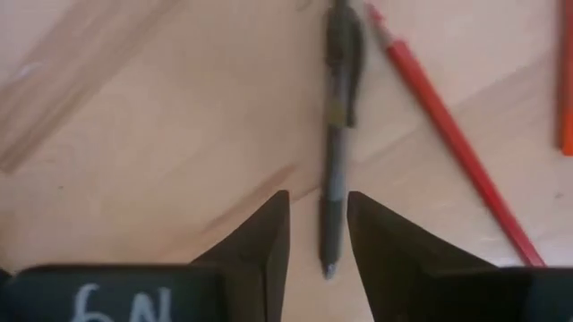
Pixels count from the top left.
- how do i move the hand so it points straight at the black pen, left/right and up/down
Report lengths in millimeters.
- right 11 mm, up 59 mm
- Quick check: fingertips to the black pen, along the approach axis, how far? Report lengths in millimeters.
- 20 mm
